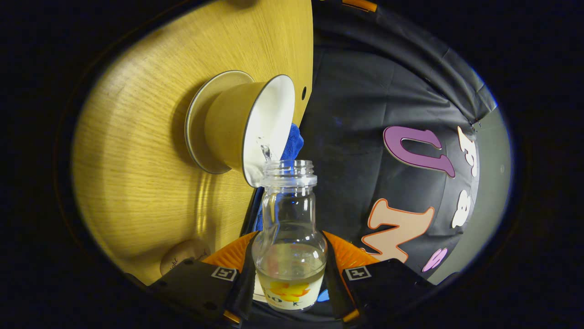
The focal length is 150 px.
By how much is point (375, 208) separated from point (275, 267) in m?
0.531

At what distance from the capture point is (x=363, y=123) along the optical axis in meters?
0.557

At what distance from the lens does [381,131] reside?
52.8 centimetres

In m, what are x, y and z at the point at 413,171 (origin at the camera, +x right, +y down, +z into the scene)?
(0.522, 0.014, 0.472)

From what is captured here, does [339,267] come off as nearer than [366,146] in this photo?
Yes

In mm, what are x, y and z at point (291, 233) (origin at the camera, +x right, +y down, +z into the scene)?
(-1, 57, 101)

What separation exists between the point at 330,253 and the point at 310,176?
0.232 feet

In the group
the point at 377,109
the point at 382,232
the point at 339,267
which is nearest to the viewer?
the point at 339,267

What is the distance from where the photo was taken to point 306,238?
0.330ft

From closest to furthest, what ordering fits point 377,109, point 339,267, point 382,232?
point 339,267 < point 382,232 < point 377,109

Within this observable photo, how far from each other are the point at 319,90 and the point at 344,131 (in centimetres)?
30.0

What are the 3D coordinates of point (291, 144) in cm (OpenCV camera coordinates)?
(-0.4, -7.4, 38.8)

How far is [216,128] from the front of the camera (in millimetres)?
84

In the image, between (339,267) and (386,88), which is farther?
(386,88)

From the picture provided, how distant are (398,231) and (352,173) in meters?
0.352

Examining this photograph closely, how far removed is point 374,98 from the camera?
569 mm

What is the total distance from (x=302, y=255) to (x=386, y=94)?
85.3cm

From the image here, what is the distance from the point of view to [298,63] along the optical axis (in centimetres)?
31.8

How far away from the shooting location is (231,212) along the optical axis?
254 millimetres

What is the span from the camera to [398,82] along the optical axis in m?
0.548

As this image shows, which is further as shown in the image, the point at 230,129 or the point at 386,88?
the point at 386,88

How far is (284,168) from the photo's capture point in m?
0.102

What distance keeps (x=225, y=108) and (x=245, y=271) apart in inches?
4.67
